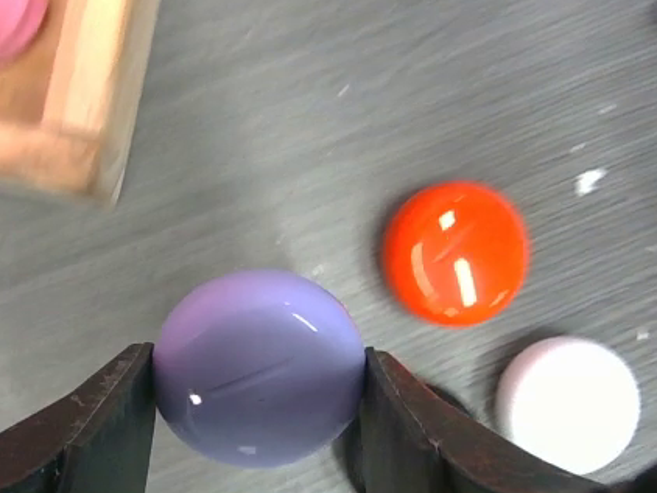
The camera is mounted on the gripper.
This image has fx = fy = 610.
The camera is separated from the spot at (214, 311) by 12.4 centimeters.
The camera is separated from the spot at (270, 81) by 21.2 centimeters.
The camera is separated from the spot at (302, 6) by 21.4 centimeters.
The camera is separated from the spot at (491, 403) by 22.9 centimeters.
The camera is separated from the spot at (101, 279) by 19.9 centimeters.
